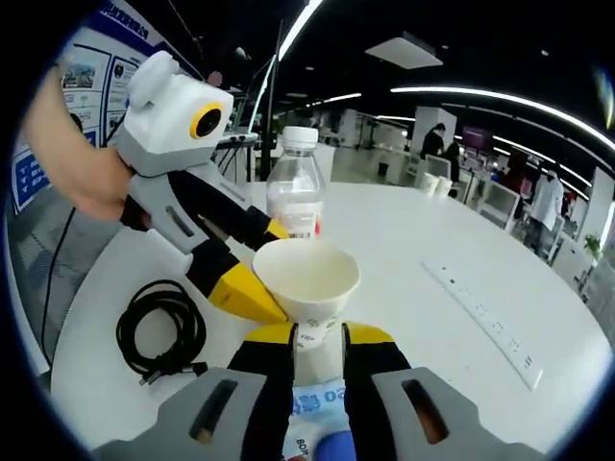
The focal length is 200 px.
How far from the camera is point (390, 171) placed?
4.045 m

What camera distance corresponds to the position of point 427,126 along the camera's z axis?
4.166 metres

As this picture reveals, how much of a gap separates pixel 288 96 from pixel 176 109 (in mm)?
5769

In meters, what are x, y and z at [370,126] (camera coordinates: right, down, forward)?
(1.433, -2.912, 4.794)

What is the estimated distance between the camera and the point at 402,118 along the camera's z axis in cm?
457.3

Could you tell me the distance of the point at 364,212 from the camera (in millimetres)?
476

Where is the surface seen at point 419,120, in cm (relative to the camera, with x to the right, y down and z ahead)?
(275.9, -307.4, 435.4)

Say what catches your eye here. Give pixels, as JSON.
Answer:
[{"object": "coiled black cable", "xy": [159, 331]}, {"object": "power strip", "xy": [485, 322]}]

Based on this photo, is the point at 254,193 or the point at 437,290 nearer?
the point at 437,290

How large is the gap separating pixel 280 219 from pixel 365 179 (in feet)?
13.658

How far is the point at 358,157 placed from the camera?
478.6 cm

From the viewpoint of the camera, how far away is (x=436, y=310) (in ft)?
0.716

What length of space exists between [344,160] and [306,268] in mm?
4980

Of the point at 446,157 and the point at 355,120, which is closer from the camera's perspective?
the point at 446,157

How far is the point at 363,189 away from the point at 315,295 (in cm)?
59.6

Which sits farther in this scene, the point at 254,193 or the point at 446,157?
the point at 446,157

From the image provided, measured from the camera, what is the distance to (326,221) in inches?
16.06

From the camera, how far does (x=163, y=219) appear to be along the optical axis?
0.090 metres
